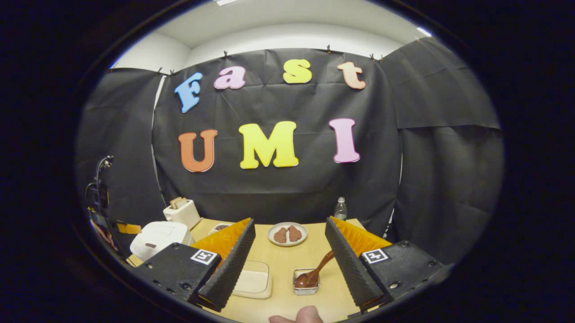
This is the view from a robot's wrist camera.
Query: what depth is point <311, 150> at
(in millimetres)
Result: 868 millimetres
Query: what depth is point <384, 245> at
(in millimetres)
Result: 73 millimetres
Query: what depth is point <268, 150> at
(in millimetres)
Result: 879 millimetres
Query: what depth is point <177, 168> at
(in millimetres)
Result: 825 millimetres
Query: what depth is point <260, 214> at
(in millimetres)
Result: 872 millimetres
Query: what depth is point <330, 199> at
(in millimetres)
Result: 872 millimetres
